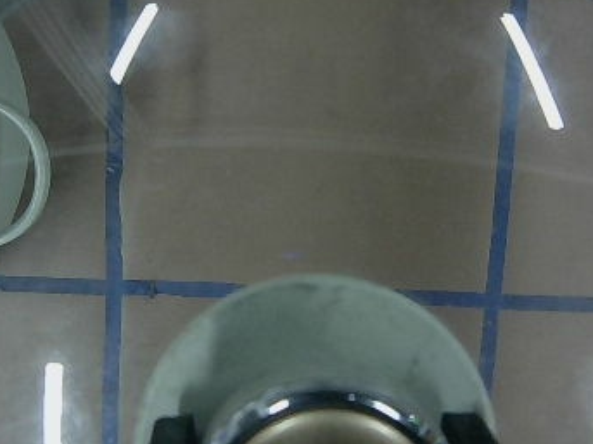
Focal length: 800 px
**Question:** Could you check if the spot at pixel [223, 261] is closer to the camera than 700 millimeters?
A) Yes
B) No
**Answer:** A

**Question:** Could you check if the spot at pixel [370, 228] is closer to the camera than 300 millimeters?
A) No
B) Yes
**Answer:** A

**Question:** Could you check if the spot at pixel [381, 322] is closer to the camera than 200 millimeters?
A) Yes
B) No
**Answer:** A

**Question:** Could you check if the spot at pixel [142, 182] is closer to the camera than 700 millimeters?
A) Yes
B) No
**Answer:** A

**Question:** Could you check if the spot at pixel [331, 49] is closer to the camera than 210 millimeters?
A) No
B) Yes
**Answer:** A

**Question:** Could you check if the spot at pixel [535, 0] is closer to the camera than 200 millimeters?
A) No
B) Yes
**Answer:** A

